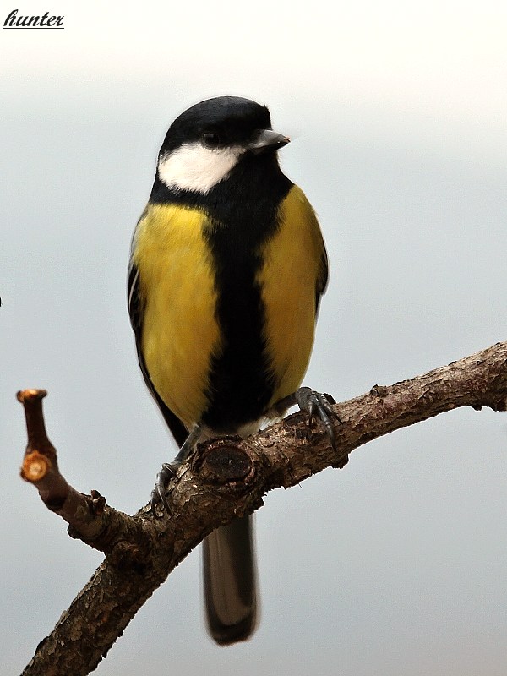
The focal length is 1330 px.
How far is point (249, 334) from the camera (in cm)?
30.4
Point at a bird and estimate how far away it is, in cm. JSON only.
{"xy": [225, 311], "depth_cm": 30.0}
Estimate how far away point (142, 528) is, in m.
0.273
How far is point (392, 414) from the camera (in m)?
0.278
